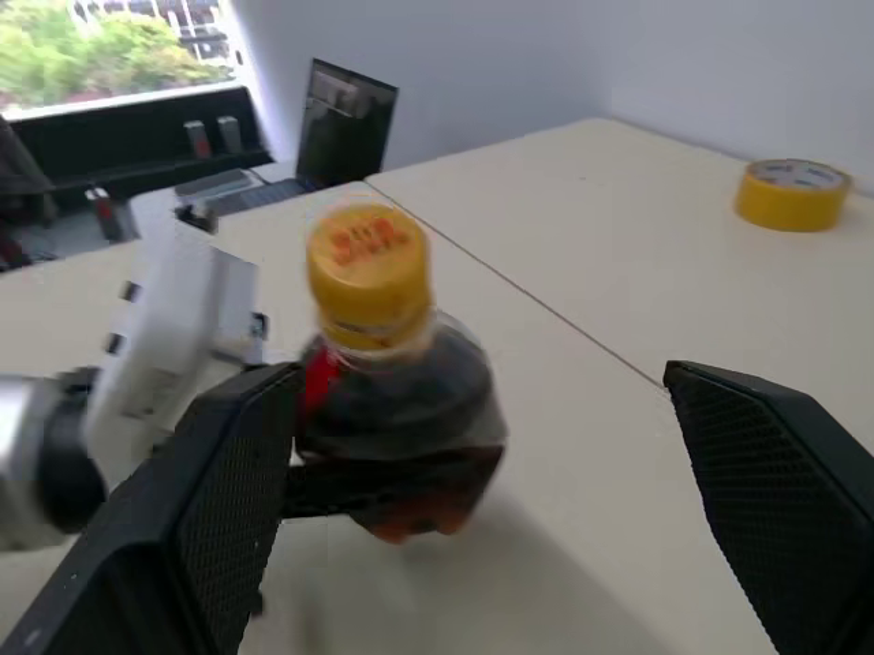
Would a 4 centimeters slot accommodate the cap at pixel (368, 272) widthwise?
yes
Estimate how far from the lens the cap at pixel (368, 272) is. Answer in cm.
11.7 centimeters
